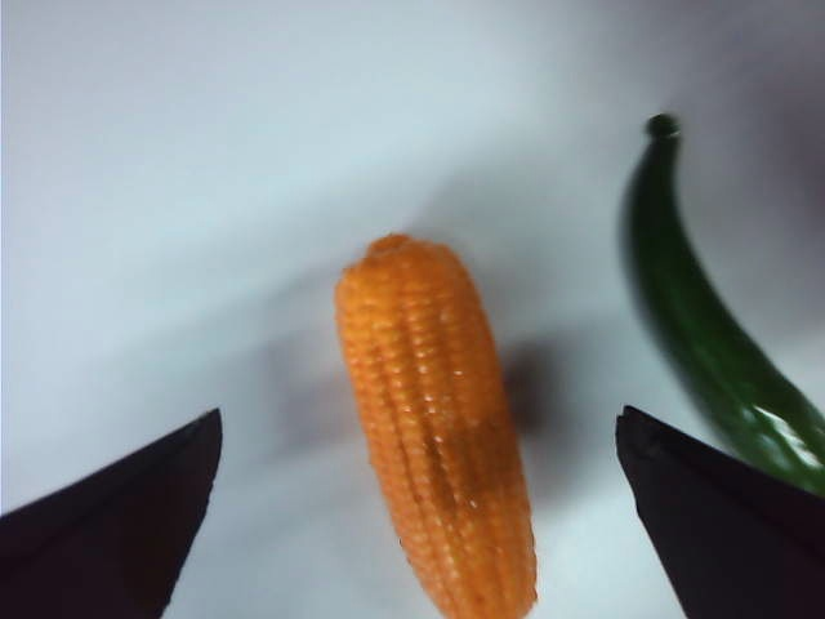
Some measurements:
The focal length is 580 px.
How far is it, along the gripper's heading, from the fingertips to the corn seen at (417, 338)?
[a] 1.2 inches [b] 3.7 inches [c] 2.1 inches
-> [c]
